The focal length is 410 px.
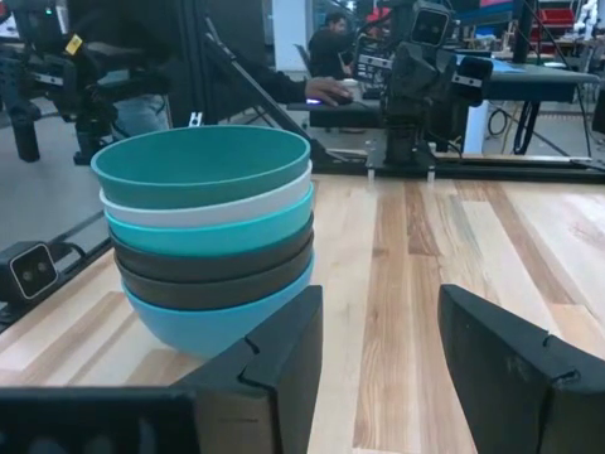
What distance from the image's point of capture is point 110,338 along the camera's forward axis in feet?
1.22

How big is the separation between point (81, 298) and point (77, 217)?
8.433ft

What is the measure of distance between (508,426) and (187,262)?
21.1cm

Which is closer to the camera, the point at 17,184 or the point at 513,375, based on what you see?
the point at 513,375

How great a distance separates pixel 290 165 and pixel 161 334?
0.14 m

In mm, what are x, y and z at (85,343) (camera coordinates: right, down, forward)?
(-186, 101, 369)

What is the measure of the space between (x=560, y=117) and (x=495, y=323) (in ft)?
19.30

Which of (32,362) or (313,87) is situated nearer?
(32,362)

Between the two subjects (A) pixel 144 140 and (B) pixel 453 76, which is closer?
(A) pixel 144 140

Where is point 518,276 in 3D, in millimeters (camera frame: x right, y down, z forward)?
(238, 55, 428)

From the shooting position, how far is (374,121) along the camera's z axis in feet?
3.49

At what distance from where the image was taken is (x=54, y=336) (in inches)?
14.97

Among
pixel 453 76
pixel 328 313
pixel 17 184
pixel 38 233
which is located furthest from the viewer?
pixel 17 184

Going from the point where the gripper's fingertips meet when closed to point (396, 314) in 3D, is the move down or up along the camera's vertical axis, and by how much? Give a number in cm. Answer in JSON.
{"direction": "down", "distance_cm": 6.4}

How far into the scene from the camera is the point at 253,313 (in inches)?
10.36

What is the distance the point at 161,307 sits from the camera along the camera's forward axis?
0.27m

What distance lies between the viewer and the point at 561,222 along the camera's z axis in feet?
1.79

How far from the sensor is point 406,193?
66.6 centimetres

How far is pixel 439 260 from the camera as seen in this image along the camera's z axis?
46.7cm

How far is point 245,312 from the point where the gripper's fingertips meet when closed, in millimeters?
167

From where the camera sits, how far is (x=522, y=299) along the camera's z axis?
39.1 centimetres

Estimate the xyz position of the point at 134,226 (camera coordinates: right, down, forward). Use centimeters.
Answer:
(-10.1, 0.0, 25.7)

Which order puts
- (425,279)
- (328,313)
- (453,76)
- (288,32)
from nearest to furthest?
(328,313), (425,279), (453,76), (288,32)

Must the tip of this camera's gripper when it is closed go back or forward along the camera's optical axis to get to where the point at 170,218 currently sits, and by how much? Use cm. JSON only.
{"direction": "forward", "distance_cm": 13.8}

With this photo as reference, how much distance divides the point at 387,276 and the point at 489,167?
425 mm

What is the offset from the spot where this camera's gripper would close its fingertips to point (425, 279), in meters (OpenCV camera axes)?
(0.113, 0.038, 0.325)

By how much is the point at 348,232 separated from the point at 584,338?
29.2cm
